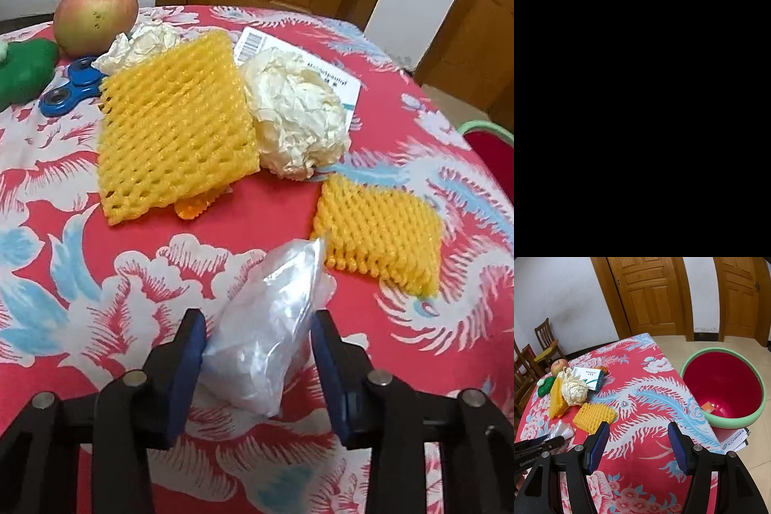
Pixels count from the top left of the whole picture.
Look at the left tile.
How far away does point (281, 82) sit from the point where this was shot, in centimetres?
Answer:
~13.4 cm.
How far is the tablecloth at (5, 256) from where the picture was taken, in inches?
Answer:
~4.9 in.
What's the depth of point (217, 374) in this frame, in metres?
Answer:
~0.103 m.
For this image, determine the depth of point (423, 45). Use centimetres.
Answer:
~117.3 cm.
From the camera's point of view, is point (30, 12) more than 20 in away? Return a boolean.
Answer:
True
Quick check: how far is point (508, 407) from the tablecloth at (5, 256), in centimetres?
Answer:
~29.8 cm.
